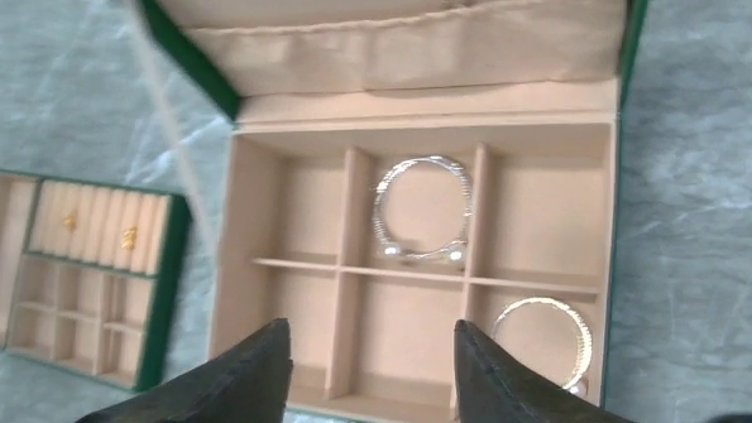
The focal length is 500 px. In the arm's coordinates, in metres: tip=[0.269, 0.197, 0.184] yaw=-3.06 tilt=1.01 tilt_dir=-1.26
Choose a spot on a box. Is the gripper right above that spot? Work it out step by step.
Box: pixel (80, 260)
Where the gripper would land: (478, 326)
Error right in the image ≈ -0.319 m
Error up in the image ≈ 0.050 m
Image right, in the arm's axes = (cos(yaw), sin(yaw)) = (cos(-3.06), sin(-3.06)) = (-0.997, -0.082)
Image up, in the arm's axes = (-sin(yaw), cos(yaw)) = (0.082, -0.997)
Move = error right × image right + error up × image up = -0.319 × (-0.997, -0.082) + 0.050 × (0.082, -0.997) = (0.322, -0.024) m
Target = tip + move = (0.269, 0.197) + (0.322, -0.024) = (0.591, 0.173) m
Length of the move = √(0.322² + (-0.024)²) = 0.323 m
Lined up (within 0.02 m)? 0.323 ≥ 0.02, so no
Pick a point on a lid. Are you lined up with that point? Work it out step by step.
Lid: pixel (254, 33)
Where the gripper would land: (478, 326)
Error right in the image ≈ -0.091 m
Error up in the image ≈ 0.150 m
Image right, in the arm's axes = (cos(yaw), sin(yaw)) = (cos(-3.06), sin(-3.06)) = (-0.997, -0.082)
Image up, in the arm's axes = (-sin(yaw), cos(yaw)) = (0.082, -0.997)
Move = error right × image right + error up × image up = -0.091 × (-0.997, -0.082) + 0.150 × (0.082, -0.997) = (0.103, -0.142) m
Target = tip + move = (0.269, 0.197) + (0.103, -0.142) = (0.372, 0.055) m
Length of the move = √(0.103² + (-0.142)²) = 0.175 m
Lined up (within 0.02 m)? 0.175 ≥ 0.02, so no
